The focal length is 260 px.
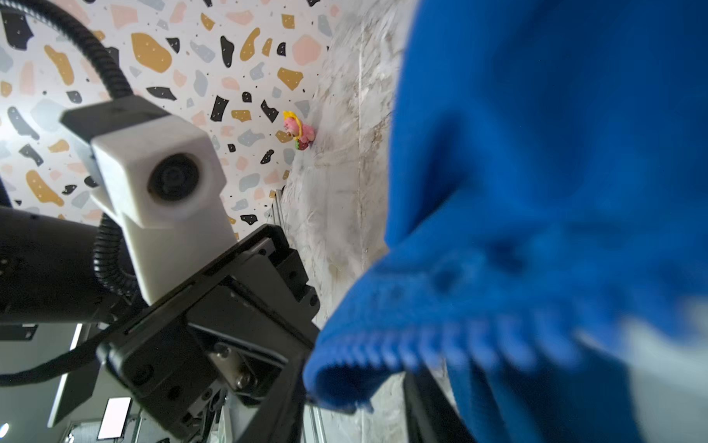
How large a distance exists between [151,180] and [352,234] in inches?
7.96

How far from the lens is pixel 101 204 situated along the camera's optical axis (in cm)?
10.7

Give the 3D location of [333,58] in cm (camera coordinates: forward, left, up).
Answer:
(46.1, 3.6, 27.2)

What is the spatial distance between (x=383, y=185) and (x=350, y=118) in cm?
14.4

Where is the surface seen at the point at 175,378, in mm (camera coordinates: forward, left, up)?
(123, 83, -68)

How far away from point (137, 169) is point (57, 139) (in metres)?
0.67

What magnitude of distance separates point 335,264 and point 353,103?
0.20 m

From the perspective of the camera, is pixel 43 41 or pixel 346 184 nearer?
pixel 346 184

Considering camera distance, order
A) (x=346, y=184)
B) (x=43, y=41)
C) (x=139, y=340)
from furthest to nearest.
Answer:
(x=43, y=41), (x=346, y=184), (x=139, y=340)

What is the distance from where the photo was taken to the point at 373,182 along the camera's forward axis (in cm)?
26.2

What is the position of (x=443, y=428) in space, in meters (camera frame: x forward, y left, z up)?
(0.062, -0.021, -0.045)

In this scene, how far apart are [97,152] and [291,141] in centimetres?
57.9

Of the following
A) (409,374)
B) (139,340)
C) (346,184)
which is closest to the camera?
(409,374)

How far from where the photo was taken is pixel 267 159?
63.7cm

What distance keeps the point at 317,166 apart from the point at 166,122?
0.33 m

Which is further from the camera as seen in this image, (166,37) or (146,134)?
(166,37)

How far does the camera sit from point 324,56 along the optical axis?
1.870 feet

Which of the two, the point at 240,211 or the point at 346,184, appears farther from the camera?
the point at 240,211

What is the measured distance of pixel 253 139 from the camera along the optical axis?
0.61 meters

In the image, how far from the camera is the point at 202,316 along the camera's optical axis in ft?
0.38

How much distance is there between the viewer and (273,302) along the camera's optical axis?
0.12 m

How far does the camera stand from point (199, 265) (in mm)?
142

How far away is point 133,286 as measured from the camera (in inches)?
6.08
